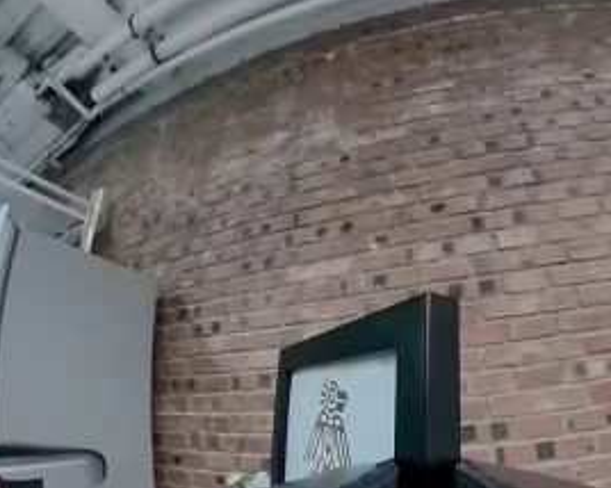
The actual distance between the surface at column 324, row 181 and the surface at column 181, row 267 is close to five hundred ninety-four millimetres.
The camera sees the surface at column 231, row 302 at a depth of one thousand one hundred millimetres.
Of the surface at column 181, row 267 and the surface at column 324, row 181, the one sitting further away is the surface at column 181, row 267.
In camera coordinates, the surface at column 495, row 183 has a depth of eight hundred thirteen millimetres.
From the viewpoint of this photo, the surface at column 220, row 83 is one thousand six hundred twelve millimetres away.
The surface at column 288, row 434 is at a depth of one hundred sixty-nine millimetres.
